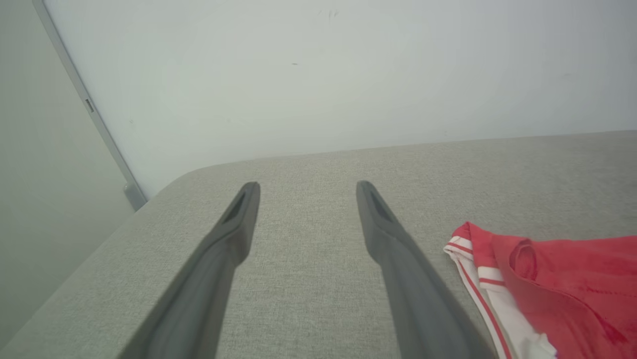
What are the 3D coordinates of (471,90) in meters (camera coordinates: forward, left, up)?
(0.586, -0.365, 0.194)

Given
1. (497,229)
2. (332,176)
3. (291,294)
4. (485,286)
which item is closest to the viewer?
(485,286)

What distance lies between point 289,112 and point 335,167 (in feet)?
0.98

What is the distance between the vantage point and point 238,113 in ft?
2.21

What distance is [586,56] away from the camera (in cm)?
52.4

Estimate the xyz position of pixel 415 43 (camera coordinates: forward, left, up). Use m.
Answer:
(0.548, -0.216, 0.288)

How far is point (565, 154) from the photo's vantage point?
35.0 cm

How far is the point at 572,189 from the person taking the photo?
28.2 centimetres

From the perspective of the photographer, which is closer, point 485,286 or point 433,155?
point 485,286

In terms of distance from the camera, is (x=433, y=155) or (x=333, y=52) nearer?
(x=433, y=155)

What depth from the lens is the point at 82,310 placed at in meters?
0.24

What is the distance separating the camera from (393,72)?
0.58 metres

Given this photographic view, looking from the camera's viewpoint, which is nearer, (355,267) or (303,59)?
(355,267)

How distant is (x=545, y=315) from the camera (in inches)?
6.12

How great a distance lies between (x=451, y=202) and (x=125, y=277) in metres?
0.40

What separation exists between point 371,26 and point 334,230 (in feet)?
1.56

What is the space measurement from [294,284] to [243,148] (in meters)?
0.56

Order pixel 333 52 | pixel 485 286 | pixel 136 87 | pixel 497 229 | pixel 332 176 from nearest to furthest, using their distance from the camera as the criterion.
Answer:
pixel 485 286 < pixel 497 229 < pixel 332 176 < pixel 333 52 < pixel 136 87

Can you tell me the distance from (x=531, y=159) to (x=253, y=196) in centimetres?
42.6

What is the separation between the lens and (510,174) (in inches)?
12.97

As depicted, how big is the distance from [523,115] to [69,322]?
90.7 centimetres

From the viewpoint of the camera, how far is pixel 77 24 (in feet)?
1.92

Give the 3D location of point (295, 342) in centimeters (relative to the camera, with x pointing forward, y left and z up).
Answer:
(19.2, 2.0, -13.8)
